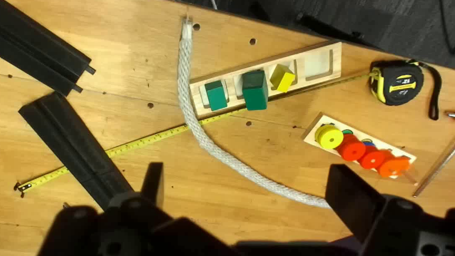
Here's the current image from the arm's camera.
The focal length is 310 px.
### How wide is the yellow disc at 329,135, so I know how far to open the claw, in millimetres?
It measures about 42 mm.

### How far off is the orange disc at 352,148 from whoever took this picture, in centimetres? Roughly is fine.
Depth: 50 cm.

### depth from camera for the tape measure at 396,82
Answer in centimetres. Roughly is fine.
That's 43 cm.

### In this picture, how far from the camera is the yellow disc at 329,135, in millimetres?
It's about 485 mm away.

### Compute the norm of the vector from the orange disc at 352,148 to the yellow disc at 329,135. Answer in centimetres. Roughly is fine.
approx 5 cm

